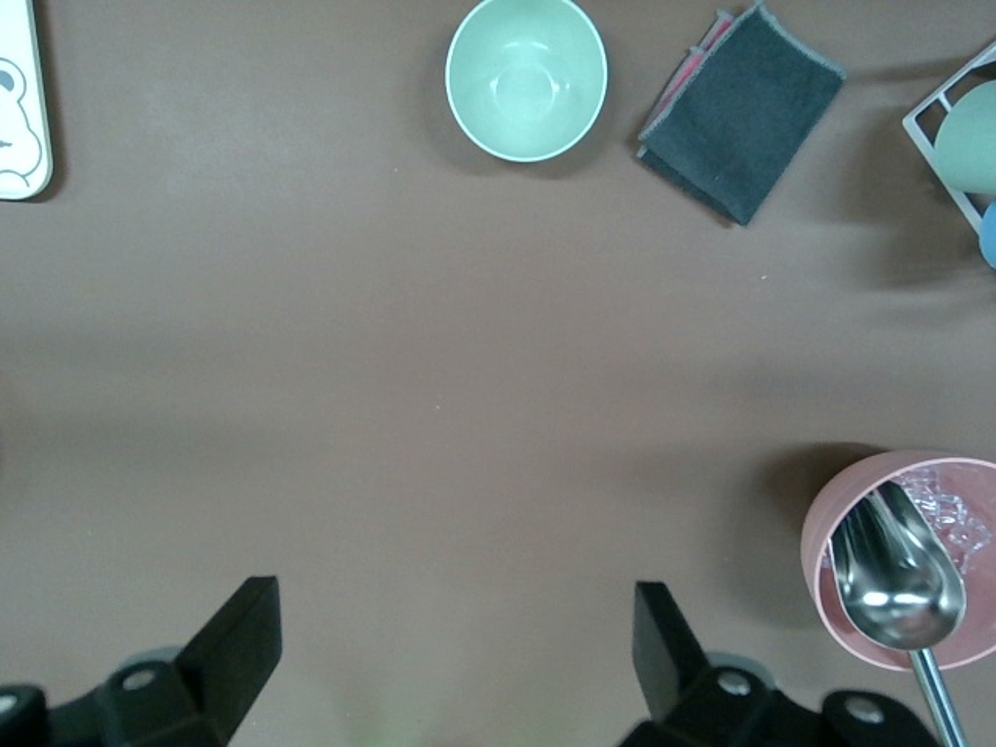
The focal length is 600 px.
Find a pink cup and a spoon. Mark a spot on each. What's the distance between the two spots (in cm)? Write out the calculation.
Pink cup: pixel (970, 478), depth ≈ 52.3 cm
Spoon: pixel (900, 584), depth ≈ 51.9 cm
Difference across the image ≈ 11.2 cm
Depth difference = 52.3 - 51.9 = 0.4 cm
Total distance = √(difference across the image² + depth difference²) = √(11.2² + 0.4²) = 11.2 cm
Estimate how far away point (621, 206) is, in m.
0.513
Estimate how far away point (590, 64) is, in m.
0.465
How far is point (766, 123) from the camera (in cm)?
48.3
